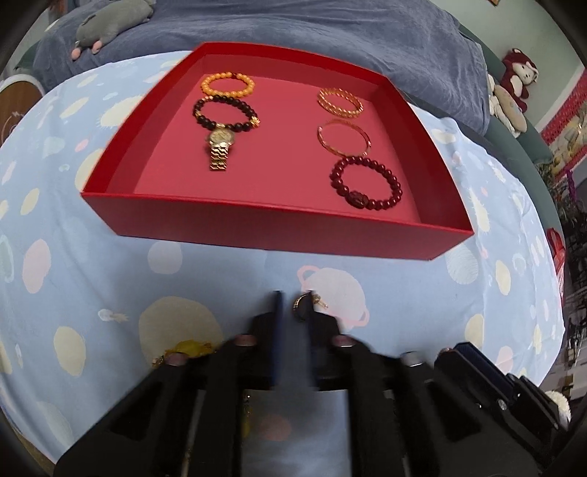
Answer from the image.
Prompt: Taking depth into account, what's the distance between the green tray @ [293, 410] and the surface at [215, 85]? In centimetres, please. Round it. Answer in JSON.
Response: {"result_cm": null}

Prompt: Let me know the depth of the surface at [229, 319]. In centimetres, please. Round it. Answer in JSON.
Response: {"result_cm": 12}

Prompt: How far into the scene is the surface at [339, 185], counting from the camera? In centimetres, please. Round it. Answer in JSON.
Response: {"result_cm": 17}

Prompt: Where in the image can you see a red tray? Answer in JSON.
Response: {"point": [279, 224]}

Prompt: Where in the image do you see the gold watch, and how far from the camera (in centimetres)? Answer in JSON.
Response: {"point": [219, 147], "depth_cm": 15}

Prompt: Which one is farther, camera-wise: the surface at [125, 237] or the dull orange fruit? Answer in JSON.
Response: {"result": null}

